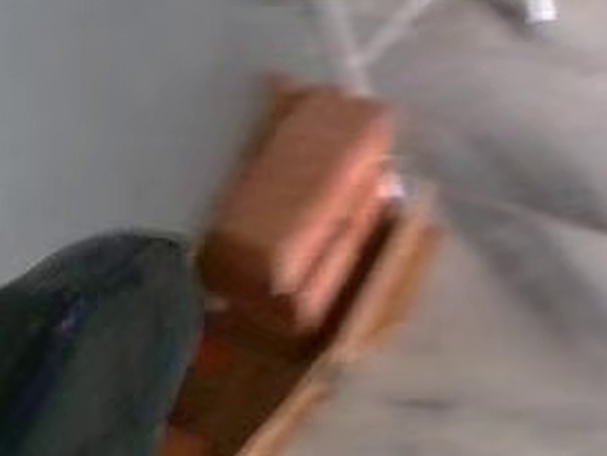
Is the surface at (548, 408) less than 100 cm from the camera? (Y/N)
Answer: Y
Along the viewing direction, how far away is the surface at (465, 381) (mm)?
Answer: The depth is 880 mm.
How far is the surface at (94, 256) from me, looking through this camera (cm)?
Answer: Around 8.7 cm.
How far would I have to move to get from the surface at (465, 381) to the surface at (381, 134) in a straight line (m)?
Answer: Straight line: 0.258 m.
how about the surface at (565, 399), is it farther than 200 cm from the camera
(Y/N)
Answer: N
